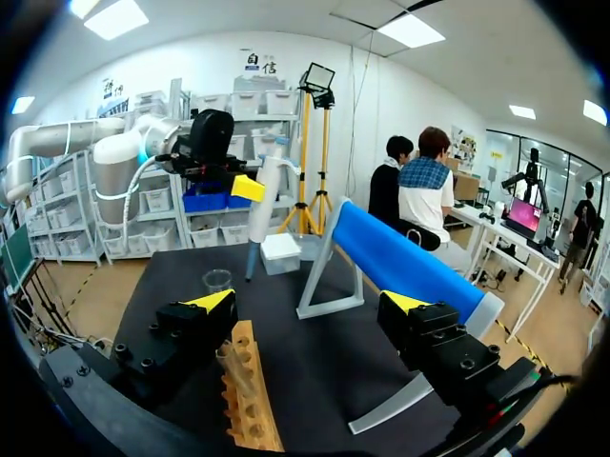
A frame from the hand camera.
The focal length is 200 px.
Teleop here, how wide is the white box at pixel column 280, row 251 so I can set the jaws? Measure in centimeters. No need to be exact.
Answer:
11 centimeters
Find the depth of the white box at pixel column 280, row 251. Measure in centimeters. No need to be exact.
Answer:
57 centimeters
